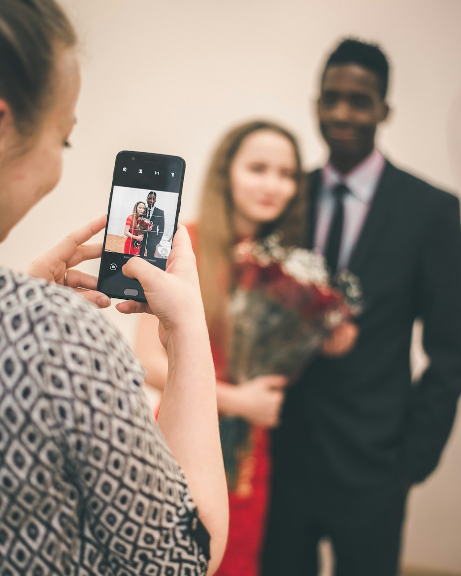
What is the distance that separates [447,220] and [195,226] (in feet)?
2.36

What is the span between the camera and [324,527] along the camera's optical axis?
147cm

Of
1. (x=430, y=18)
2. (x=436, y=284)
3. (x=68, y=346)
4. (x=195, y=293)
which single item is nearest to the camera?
(x=68, y=346)

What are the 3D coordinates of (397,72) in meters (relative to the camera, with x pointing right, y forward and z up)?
(0.65, 1.99, 0.84)

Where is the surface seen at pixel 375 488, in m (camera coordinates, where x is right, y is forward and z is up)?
(0.40, 1.41, -0.55)

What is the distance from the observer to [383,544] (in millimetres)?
1433

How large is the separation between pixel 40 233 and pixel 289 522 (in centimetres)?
137

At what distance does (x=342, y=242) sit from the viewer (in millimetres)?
1498

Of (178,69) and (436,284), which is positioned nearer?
(436,284)

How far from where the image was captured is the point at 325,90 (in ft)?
4.96

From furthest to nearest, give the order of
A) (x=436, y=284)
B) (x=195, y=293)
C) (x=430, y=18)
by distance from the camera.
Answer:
(x=430, y=18), (x=436, y=284), (x=195, y=293)

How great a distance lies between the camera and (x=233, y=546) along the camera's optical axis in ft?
4.94

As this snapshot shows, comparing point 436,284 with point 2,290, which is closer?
point 2,290

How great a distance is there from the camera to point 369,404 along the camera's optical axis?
141cm

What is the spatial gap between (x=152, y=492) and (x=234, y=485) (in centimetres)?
113

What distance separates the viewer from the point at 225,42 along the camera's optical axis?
206 centimetres

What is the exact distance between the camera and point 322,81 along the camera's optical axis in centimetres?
153

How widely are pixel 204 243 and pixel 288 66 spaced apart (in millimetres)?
1002

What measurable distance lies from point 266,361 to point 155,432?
1008mm

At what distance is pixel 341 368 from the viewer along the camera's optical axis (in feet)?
4.74

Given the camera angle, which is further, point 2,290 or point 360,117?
point 360,117

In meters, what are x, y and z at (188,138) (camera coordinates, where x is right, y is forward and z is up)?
(-0.18, 2.14, 0.63)

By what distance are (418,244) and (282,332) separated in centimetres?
45
